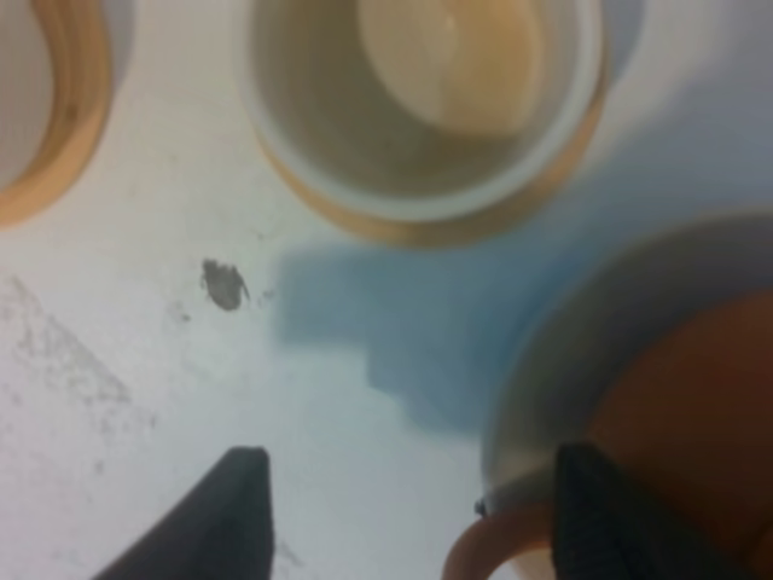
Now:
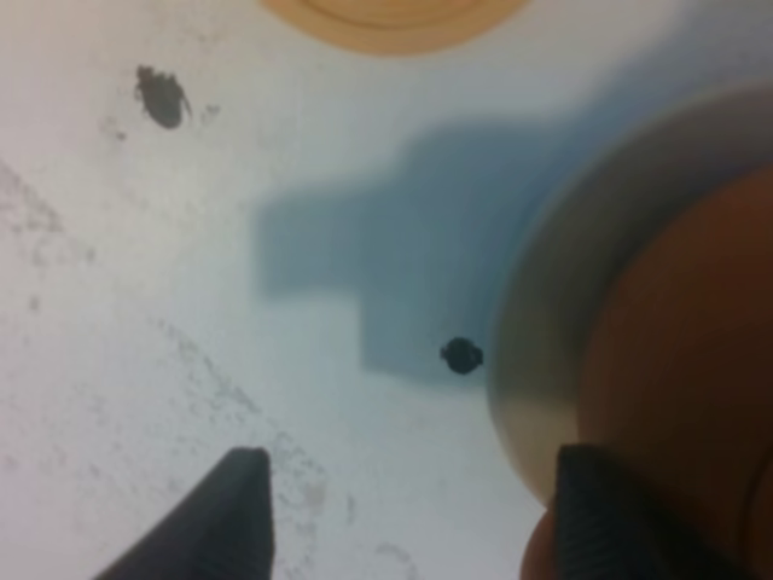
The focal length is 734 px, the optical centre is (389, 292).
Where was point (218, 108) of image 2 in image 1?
[272, 293]
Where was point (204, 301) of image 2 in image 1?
hidden
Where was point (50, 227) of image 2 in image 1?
[118, 398]
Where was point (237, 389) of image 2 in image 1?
[282, 545]
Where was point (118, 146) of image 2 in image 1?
[183, 326]
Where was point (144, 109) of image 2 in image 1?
[208, 295]
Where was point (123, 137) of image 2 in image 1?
[188, 318]
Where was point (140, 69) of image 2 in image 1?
[206, 262]
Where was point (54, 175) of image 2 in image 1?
[125, 353]
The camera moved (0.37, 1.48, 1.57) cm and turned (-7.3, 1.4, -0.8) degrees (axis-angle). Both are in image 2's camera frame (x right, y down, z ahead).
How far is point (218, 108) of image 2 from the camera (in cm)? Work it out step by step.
Same point in image 1: (272, 293)
Lens distortion: small
Without the rotation = (272, 293) rotated by (7.3, -1.4, 0.8) degrees = (253, 197)
Disparity in y = 197 - 108 = 89 px
Pixels from centre = 197 - 292 = -95 px
Depth = (focal length * move down - pixels from centre * move ahead) / disparity = (734 * 1.48 - (-95) * 1.57) / 89 = (1086.32 - (-149.15)) / 89 = 1235.47 / 89 = 13.9 cm
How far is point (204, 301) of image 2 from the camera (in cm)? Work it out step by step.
Same point in image 1: hidden, so can't triangulate
Depth by eye ~ 15.5 cm
